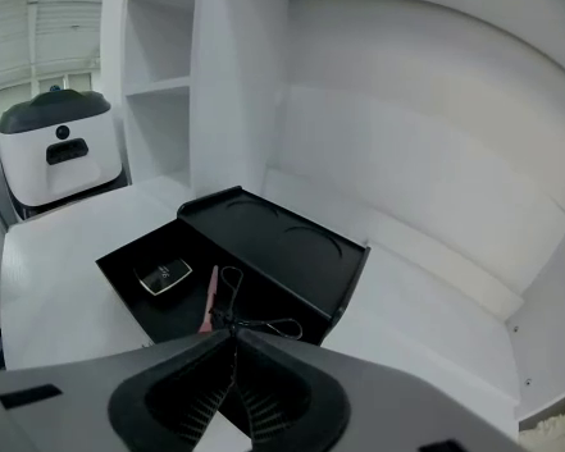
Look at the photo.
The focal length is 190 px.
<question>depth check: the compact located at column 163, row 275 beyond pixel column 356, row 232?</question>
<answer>No.</answer>
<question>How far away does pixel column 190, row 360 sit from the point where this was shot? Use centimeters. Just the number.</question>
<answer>6.4</answer>
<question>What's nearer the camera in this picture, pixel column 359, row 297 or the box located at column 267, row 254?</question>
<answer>box located at column 267, row 254</answer>
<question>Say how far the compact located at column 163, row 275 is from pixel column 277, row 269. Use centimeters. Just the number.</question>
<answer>14.3</answer>
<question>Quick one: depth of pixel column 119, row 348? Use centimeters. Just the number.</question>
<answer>13.4</answer>
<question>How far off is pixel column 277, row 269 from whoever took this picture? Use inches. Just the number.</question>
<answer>8.1</answer>
